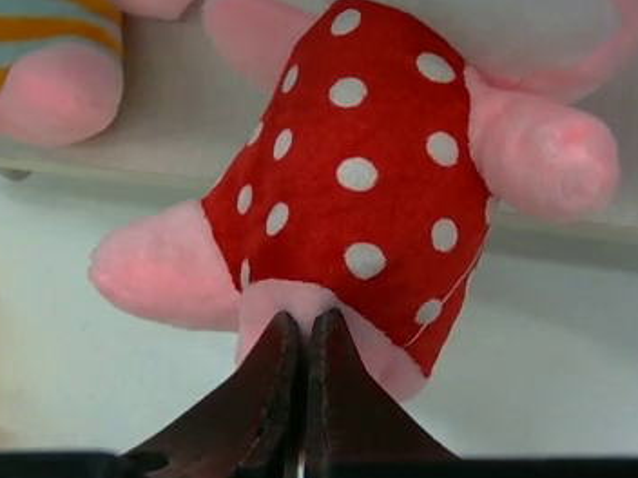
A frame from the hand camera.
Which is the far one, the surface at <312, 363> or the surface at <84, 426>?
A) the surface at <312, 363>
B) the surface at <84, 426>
B)

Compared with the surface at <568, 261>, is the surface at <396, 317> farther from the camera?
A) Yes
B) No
B)

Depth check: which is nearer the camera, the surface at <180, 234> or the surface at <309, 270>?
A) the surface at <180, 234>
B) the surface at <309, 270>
B)

